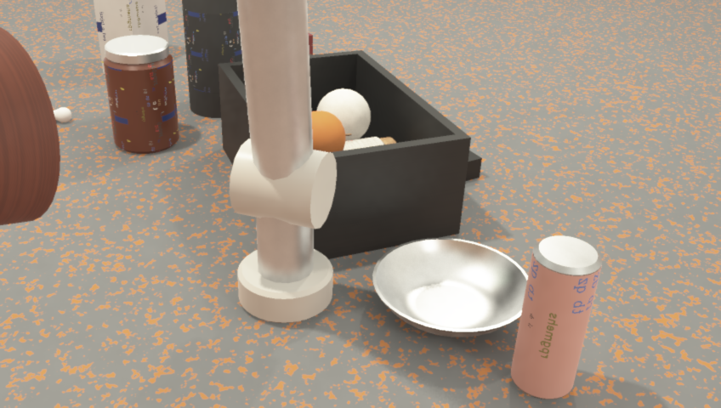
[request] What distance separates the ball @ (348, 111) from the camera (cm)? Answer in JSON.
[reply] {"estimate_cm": 89.7}
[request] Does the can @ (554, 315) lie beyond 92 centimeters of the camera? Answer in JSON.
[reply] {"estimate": false}
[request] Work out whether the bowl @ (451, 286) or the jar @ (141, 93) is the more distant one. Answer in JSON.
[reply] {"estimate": "jar"}
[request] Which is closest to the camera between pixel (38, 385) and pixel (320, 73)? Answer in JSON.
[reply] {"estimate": "pixel (38, 385)"}
